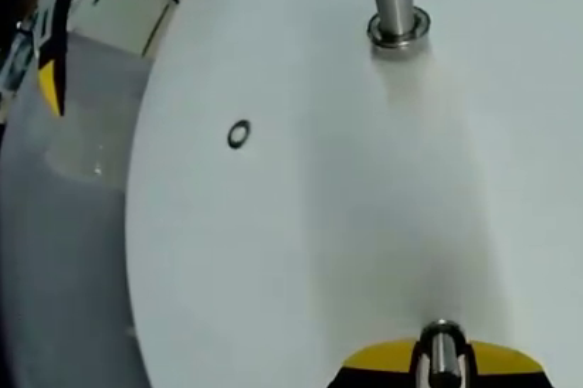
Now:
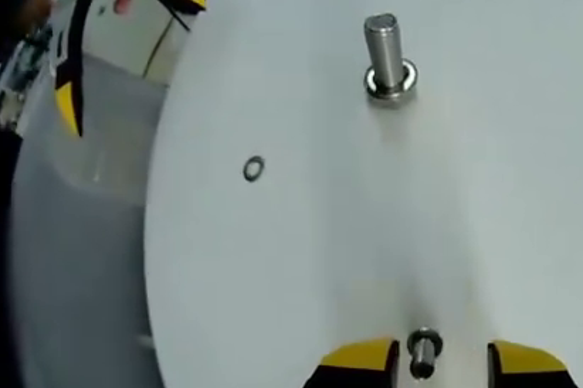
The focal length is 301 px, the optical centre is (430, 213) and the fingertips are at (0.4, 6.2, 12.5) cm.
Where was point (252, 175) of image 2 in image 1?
[237, 141]
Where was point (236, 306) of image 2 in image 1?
[221, 295]
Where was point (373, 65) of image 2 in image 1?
[379, 11]
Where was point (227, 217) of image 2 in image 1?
[211, 191]
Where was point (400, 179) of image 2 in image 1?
[410, 141]
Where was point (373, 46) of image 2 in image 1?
out of view
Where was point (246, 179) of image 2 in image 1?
[230, 146]
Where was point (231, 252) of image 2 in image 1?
[215, 232]
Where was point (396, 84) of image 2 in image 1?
[406, 31]
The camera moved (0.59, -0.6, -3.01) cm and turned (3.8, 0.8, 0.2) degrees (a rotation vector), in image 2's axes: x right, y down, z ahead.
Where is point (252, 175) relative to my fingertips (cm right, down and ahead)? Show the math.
Match in image 1: (237, 141)
Lens distortion: too large to triangulate
Estimated depth ~ 18.8 cm
Right of the camera ~ -12.8 cm
Down from the camera ~ -2.8 cm
From the fingertips = (right, down, depth) - fingertips = (-12.8, -2.8, 18.8) - (0.4, 6.2, 12.5) = (-13.2, -9.0, 6.3) cm
Between the fingers? no
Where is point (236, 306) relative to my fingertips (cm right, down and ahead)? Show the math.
Match in image 1: (221, 295)
Lens distortion: too large to triangulate
Estimated depth ~ 16.4 cm
Right of the camera ~ -13.0 cm
Down from the camera ~ 6.3 cm
From the fingertips = (right, down, depth) - fingertips = (-13.0, 6.3, 16.4) - (0.4, 6.2, 12.5) = (-13.4, 0.1, 3.9) cm
Between the fingers? no
